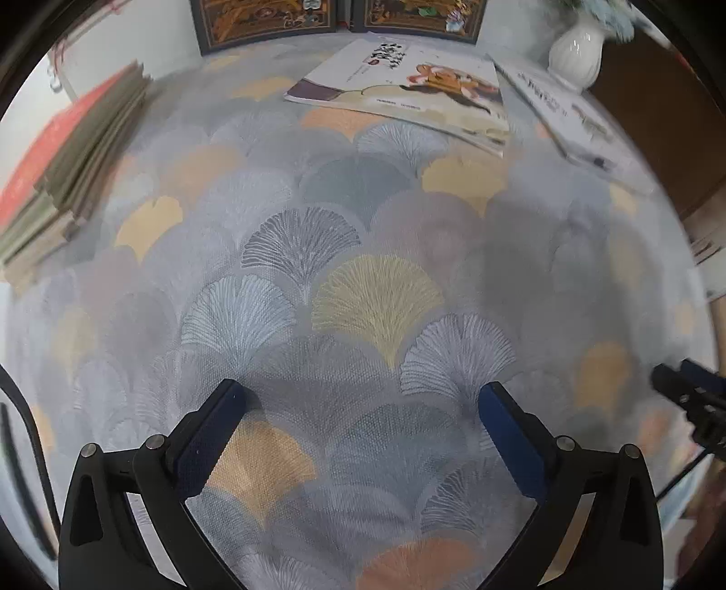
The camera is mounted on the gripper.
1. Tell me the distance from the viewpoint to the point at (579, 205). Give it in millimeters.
Around 148 millimeters.
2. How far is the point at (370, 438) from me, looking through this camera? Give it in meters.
I'd estimate 0.102 meters.
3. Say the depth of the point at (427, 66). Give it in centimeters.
20.1 centimeters or so.
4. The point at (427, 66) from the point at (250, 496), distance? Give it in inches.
Roughly 14.1 inches.
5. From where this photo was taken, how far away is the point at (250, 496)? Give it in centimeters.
Around 9.0 centimeters.
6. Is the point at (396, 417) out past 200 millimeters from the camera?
No
